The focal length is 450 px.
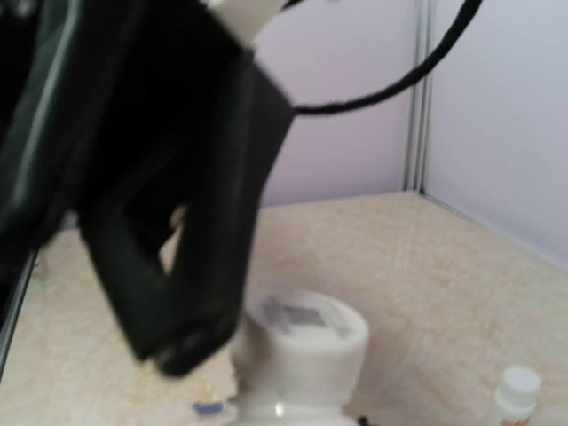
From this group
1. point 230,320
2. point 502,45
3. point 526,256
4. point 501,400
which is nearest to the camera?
point 230,320

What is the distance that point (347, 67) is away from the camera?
834 mm

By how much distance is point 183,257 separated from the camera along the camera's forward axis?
0.075 m

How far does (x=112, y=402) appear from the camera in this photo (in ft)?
1.165

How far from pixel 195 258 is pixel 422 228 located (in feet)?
2.304

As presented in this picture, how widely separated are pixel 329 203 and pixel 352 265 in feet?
0.830

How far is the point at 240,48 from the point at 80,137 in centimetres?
7.4

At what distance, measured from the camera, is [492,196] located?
75.7 cm

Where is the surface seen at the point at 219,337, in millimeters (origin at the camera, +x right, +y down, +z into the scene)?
(-8, 17, 61)

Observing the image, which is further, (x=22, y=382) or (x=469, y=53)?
(x=469, y=53)

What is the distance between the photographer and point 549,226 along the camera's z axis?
0.640 meters

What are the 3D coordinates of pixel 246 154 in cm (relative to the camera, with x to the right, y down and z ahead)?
(-0.7, -1.2, 8.9)

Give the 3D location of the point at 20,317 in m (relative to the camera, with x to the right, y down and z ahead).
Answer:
(-0.293, 0.118, 0.465)

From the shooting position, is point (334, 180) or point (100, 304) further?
point (334, 180)

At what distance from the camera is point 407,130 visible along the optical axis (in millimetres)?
927

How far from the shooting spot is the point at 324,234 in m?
0.702

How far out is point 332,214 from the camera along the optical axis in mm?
788

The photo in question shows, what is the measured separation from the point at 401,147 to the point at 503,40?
1.053ft

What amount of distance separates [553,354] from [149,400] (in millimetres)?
395

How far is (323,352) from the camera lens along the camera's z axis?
0.084 m

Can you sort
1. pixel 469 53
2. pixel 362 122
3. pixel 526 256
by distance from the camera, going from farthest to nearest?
pixel 362 122 > pixel 469 53 > pixel 526 256

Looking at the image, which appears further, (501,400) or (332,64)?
(332,64)

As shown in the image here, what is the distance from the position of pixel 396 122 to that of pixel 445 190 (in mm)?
174
